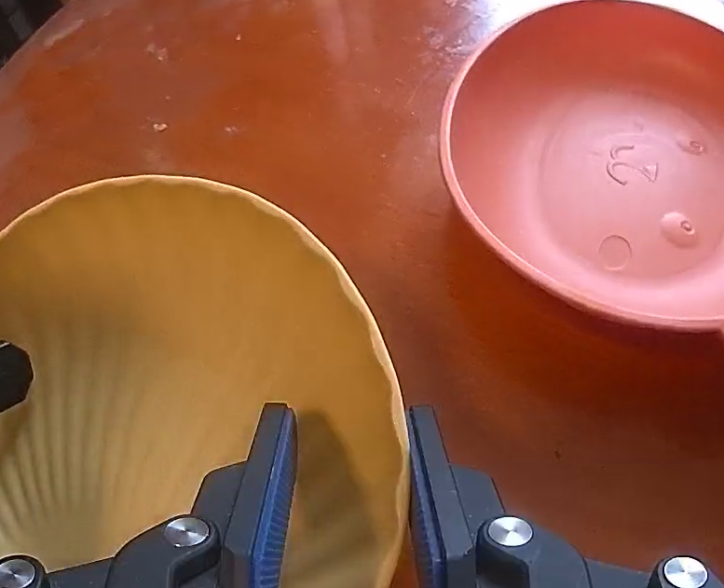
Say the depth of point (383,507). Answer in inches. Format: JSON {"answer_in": 4.3}
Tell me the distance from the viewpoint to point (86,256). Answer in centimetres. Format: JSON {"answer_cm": 15.1}
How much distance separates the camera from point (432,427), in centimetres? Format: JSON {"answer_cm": 11.1}
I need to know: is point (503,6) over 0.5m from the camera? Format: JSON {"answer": false}
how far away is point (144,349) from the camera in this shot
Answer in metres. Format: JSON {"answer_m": 0.150}
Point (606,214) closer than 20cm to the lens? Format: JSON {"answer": true}
